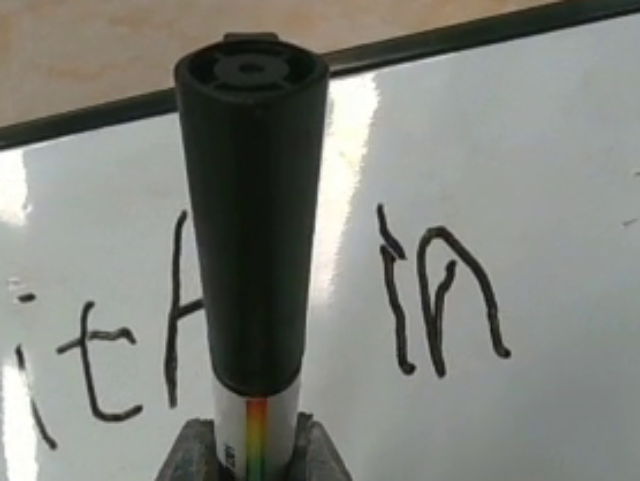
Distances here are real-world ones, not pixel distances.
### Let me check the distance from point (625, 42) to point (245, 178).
0.134 metres

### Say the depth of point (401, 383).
0.199 metres

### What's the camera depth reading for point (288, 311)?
0.099 metres

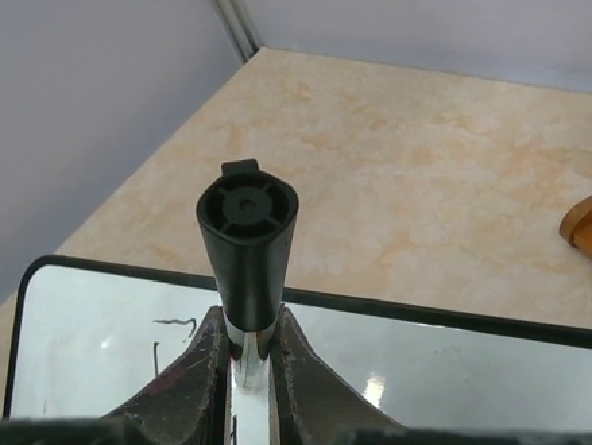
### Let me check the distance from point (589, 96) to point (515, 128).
0.068 metres

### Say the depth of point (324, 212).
0.501 metres

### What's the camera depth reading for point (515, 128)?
0.487 metres

